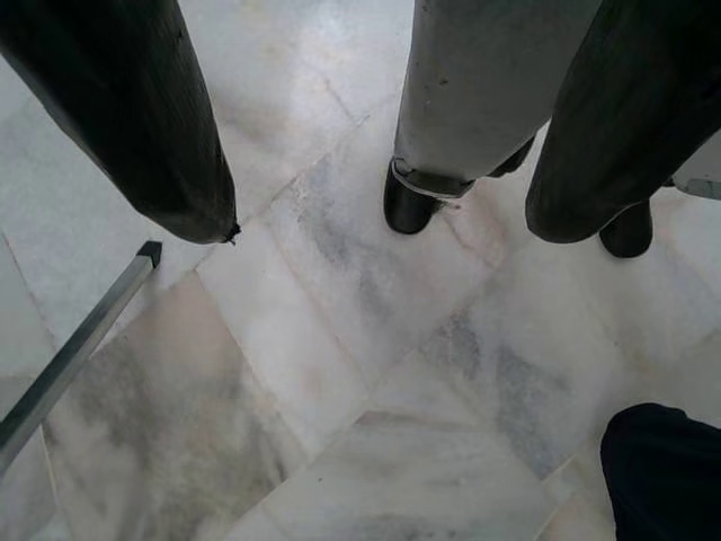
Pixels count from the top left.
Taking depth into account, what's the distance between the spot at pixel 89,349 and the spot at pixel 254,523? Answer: 33.9 cm
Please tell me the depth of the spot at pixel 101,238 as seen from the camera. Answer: 62.6 cm
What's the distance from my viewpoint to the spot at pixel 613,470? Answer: 55.9 cm
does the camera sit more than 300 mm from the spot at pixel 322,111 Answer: yes
